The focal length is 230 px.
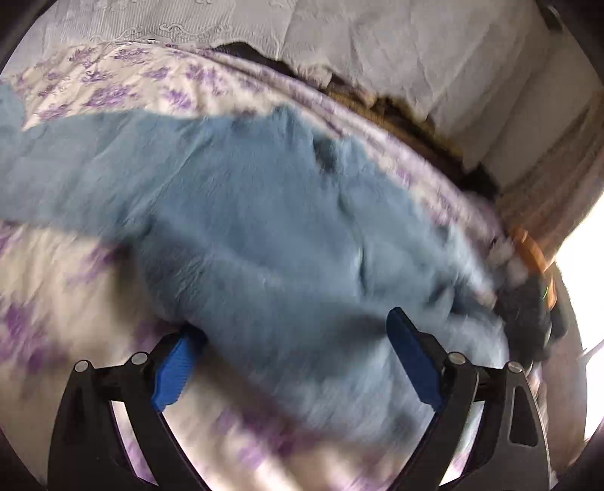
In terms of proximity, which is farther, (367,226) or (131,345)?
(367,226)

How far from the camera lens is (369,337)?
5.19 inches

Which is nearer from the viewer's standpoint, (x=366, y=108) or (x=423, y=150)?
(x=366, y=108)

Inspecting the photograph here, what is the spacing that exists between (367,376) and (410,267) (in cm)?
14.0

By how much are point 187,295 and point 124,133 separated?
0.15 metres

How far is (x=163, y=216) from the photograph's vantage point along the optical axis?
0.12 metres

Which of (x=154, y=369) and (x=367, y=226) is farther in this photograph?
(x=367, y=226)

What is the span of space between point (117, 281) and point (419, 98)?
0.74 m

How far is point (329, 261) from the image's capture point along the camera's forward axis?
0.17m

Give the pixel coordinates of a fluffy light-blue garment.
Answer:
(264, 211)

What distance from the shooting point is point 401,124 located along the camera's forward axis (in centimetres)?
60.6

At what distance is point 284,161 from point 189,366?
188 mm

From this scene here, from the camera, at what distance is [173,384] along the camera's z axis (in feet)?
0.23

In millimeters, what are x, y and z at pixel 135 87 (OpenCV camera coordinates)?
(-206, -203, 183)

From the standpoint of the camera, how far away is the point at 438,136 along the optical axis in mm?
637

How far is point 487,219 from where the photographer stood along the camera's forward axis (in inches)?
21.84

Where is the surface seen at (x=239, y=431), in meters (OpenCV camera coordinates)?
(-0.031, 0.094, 0.089)

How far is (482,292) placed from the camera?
331 mm
